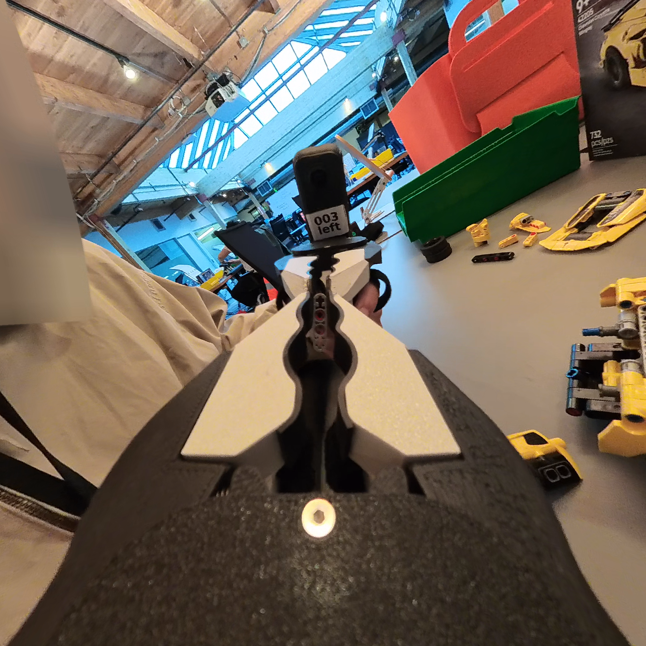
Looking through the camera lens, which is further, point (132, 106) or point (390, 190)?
point (132, 106)

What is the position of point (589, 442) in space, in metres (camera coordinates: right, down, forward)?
(0.155, 0.069, 0.161)

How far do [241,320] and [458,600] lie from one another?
0.415 metres

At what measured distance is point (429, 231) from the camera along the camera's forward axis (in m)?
0.532

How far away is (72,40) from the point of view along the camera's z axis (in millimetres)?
2900

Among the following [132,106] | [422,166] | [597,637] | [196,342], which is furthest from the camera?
[132,106]

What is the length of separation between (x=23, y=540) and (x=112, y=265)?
0.265 m

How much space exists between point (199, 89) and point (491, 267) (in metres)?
5.641

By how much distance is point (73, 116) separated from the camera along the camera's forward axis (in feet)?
11.614

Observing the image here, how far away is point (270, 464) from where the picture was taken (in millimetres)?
69

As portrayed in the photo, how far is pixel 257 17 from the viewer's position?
13.057 feet

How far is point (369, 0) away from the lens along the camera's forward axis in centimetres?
493.3

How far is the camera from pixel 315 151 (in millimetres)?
241

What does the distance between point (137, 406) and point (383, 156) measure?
3612mm

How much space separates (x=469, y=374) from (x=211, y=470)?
0.800ft

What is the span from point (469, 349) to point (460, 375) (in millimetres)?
35

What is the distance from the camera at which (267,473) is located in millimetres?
71

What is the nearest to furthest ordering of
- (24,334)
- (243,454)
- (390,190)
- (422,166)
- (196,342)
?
(243,454) → (24,334) → (196,342) → (422,166) → (390,190)

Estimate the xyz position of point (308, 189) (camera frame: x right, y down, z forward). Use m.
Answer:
(-0.013, -0.124, 0.260)

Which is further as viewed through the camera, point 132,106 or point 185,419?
point 132,106

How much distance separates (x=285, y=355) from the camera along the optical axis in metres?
0.092

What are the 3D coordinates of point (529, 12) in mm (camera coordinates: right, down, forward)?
(395, -593, 538)

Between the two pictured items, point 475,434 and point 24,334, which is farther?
point 24,334
